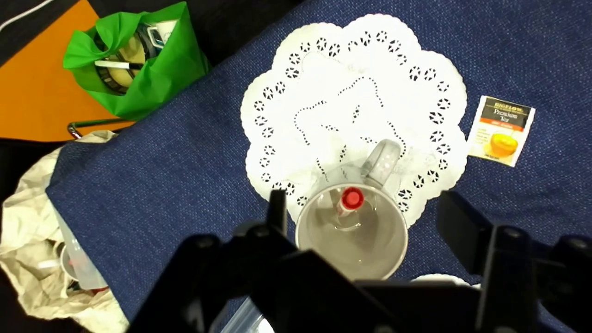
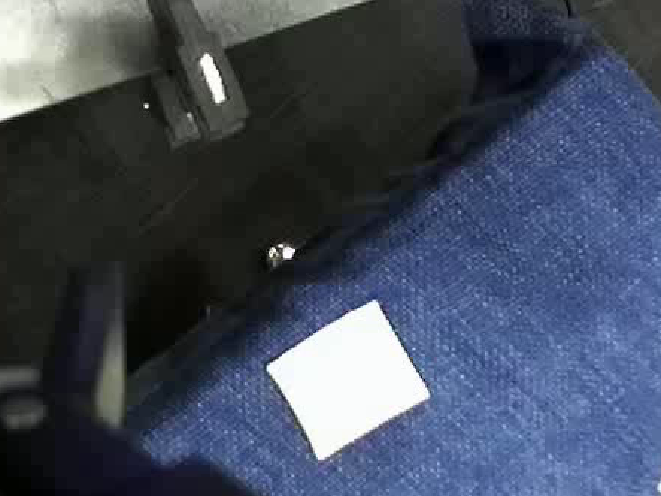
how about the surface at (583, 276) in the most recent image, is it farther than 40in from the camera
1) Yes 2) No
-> 2)
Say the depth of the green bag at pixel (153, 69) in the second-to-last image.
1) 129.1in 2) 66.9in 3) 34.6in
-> 3)
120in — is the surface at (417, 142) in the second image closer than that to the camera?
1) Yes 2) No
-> 1)
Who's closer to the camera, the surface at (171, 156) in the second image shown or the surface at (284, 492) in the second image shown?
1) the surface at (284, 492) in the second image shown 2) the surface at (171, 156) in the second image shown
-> 1)
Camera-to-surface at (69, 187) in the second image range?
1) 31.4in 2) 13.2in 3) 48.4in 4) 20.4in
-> 3)
